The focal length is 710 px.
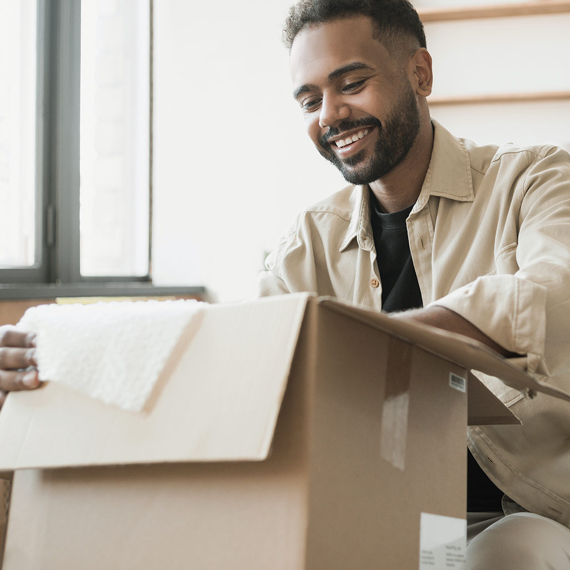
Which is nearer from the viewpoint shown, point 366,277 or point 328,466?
point 328,466

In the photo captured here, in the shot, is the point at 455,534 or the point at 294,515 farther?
the point at 455,534

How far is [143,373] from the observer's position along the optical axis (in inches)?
20.8

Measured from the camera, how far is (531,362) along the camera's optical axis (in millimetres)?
608

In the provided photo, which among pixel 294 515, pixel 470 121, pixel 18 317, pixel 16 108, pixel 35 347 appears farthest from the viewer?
pixel 470 121

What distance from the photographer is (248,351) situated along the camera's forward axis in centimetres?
51

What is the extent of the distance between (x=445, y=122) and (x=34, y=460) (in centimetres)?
273

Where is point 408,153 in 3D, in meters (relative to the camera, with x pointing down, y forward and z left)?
(-0.24, 1.27, -0.22)

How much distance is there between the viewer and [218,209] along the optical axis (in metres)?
2.84

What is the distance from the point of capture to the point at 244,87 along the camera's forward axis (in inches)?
112

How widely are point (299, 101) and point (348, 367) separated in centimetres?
84

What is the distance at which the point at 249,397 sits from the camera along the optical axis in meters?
0.49

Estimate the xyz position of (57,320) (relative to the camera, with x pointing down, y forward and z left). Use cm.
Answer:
(3, 58, 18)

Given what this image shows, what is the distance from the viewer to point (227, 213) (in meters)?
2.83

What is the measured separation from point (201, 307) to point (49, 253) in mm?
1970

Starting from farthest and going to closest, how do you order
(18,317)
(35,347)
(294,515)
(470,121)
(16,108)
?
1. (470,121)
2. (16,108)
3. (18,317)
4. (35,347)
5. (294,515)

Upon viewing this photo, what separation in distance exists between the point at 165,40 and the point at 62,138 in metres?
0.77

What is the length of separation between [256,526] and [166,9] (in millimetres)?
2780

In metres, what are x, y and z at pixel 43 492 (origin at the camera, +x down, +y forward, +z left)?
(0.17, 0.58, 0.19)

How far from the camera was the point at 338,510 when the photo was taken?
0.51 meters

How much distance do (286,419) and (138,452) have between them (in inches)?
4.4

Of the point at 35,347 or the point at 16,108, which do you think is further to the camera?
the point at 16,108

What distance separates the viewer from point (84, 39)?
99.4 inches
